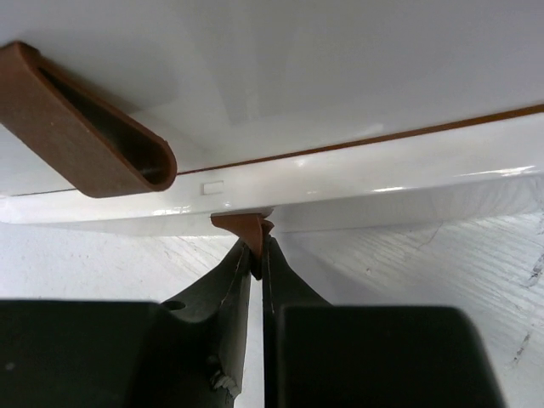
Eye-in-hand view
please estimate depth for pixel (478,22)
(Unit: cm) 5.0 cm
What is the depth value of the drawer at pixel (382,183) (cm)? 8.8 cm
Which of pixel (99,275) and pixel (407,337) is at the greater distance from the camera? Pixel (99,275)
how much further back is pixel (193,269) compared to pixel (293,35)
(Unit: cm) 14.4 cm
